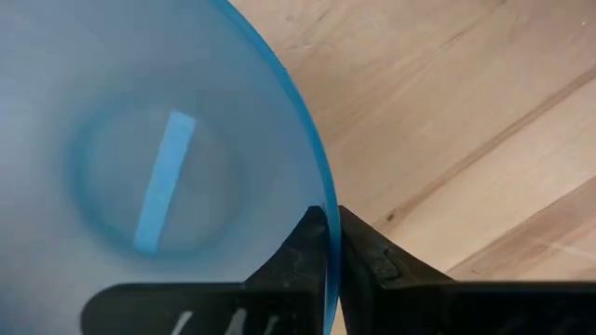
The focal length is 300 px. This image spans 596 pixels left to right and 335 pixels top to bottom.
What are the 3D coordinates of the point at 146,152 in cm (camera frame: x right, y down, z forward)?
(-7.4, -0.9, 14.5)

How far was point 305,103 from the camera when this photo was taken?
0.439 feet

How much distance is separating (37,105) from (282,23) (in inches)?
4.58

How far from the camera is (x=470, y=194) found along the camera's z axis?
14.6 centimetres

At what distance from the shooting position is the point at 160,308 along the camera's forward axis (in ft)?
0.115

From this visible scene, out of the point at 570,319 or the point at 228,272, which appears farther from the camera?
the point at 228,272

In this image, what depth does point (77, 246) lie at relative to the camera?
6.11 inches

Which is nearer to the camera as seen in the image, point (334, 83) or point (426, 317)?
point (426, 317)

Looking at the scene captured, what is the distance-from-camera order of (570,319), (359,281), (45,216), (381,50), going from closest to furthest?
1. (570,319)
2. (359,281)
3. (381,50)
4. (45,216)

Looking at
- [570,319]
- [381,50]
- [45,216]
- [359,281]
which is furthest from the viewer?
[45,216]

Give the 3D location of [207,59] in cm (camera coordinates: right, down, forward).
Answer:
(-4.0, -4.7, 12.7)

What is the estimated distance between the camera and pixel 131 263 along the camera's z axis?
0.529ft

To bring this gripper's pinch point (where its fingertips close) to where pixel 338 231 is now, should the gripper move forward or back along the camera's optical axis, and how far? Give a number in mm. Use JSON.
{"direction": "back", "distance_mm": 23}

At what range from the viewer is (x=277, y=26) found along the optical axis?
0.125 meters

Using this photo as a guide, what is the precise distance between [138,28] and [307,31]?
0.070 m

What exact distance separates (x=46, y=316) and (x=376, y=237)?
177mm

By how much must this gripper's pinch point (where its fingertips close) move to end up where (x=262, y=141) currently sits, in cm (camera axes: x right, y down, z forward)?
(-2.7, -3.2, 2.8)

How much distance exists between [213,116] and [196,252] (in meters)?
0.073

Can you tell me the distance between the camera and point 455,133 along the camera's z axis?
0.137 m

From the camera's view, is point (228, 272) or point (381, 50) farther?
point (228, 272)

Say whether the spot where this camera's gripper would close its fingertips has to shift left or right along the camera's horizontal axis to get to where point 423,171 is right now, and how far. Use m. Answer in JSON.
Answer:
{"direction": "right", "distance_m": 0.048}

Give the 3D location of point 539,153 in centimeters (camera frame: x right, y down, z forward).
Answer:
(11.2, -0.8, 14.0)

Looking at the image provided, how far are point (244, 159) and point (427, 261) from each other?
109mm

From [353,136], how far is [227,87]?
6.0 centimetres

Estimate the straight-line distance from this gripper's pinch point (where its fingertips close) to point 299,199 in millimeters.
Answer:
30

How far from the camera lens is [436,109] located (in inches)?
5.29

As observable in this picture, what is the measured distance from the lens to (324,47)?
0.127 m
